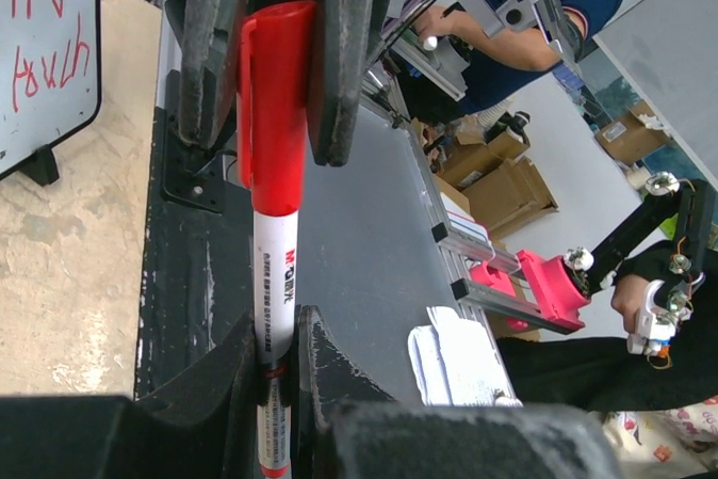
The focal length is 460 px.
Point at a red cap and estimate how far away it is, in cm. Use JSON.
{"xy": [275, 34], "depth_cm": 7.4}
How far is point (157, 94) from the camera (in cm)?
53.4
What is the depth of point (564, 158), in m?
2.637
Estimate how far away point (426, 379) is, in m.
0.573
